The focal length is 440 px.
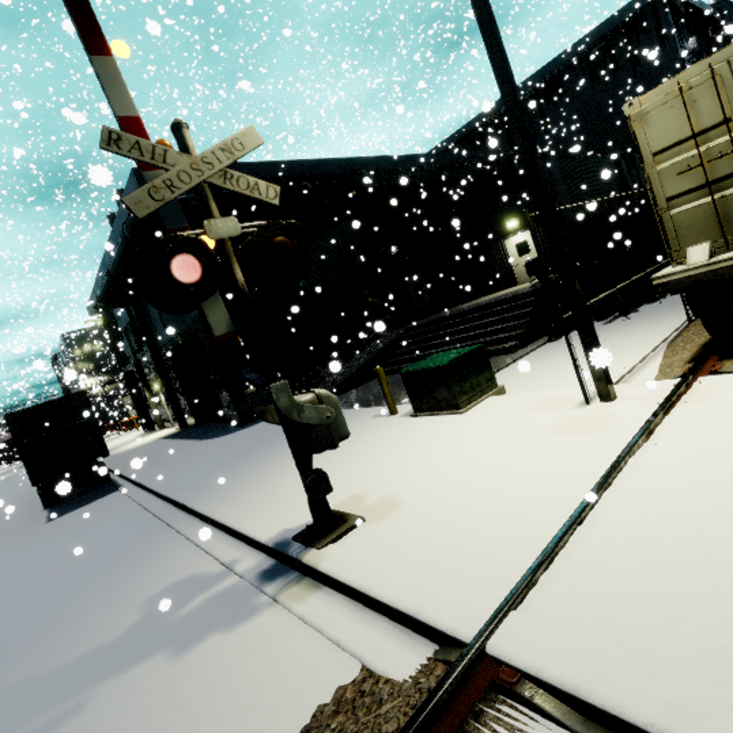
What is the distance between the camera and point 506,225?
70.8 ft

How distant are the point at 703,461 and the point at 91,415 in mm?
16241

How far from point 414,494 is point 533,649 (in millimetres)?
2918

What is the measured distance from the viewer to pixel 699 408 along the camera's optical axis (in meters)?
5.23

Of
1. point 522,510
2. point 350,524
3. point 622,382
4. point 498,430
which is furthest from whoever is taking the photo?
point 622,382

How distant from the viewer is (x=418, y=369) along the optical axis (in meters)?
9.08

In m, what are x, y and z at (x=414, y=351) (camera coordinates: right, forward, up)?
(1.91, 17.71, 0.62)

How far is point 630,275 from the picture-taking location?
1738cm

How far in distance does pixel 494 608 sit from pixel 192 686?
2.80 meters

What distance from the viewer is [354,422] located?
11111mm

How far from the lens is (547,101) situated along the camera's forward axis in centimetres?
3308

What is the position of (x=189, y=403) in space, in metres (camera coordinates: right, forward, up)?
(-9.86, 24.08, -2.03)

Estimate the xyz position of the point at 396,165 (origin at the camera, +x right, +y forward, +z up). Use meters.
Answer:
(1.66, 24.18, 11.34)

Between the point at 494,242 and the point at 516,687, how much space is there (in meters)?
22.1

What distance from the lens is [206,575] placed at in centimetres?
602

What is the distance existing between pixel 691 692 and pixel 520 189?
21.6 meters

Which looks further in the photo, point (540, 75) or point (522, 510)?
point (540, 75)

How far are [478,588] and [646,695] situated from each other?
53.8 inches

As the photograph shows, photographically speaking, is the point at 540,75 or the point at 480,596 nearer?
the point at 480,596

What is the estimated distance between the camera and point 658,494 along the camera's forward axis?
3870mm

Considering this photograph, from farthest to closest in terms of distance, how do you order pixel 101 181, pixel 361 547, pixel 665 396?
pixel 665 396
pixel 361 547
pixel 101 181

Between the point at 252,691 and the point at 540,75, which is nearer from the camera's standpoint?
the point at 252,691

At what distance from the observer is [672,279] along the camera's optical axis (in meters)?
6.66
